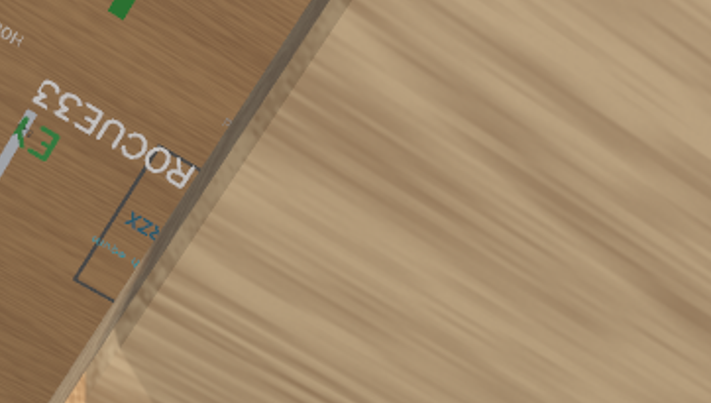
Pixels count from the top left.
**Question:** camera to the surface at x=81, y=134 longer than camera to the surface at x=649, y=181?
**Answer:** yes

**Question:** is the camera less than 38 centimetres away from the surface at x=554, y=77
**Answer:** yes

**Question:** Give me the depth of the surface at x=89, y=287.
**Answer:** 120.8 centimetres

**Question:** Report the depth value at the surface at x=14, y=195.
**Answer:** 117.6 centimetres

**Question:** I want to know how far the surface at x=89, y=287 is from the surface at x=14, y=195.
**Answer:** 10.5 centimetres

